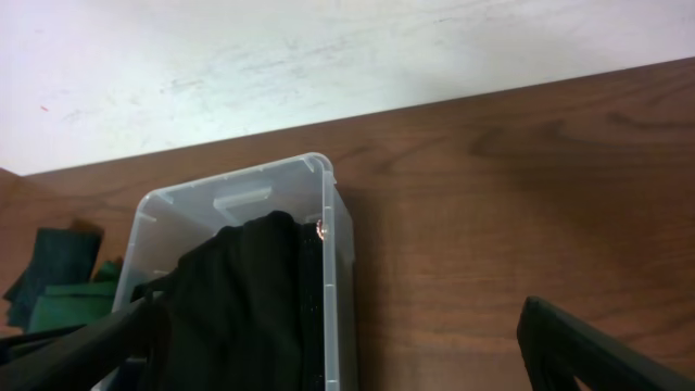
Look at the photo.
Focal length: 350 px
Compared with the jaws, is the black garment near (240, 304) on the left or the right? left
Tell me the sideways offset of the container near (330, 217) relative to the end effector. 0.6 in to the left
What's the approach distance from the fingertips to the container near (330, 217)? 9.7 in
How far does the hand have to reach forward to get level with the black garment near (240, 304)? 8.5 in
